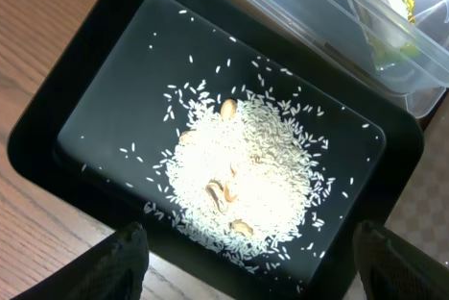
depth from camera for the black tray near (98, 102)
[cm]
26.1 centimetres.
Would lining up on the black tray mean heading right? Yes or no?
No.
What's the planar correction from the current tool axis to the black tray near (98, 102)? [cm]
Left 12.6 centimetres, down 2.4 centimetres.
